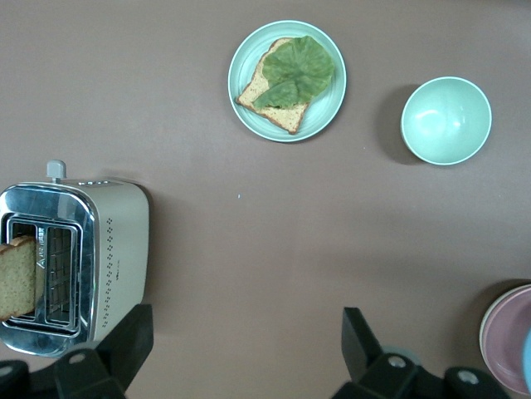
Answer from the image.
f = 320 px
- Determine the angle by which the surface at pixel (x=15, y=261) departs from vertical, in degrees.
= 14
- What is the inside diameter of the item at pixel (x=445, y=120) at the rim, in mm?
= 128
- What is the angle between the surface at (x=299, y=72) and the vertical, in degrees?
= 85
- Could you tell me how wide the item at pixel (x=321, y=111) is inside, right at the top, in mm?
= 192
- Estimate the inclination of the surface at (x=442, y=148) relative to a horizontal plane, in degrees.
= 23
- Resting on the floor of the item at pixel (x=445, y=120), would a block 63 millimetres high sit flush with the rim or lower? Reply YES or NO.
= NO
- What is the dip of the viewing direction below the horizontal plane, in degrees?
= 83
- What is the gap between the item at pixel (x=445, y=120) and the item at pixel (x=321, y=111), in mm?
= 97
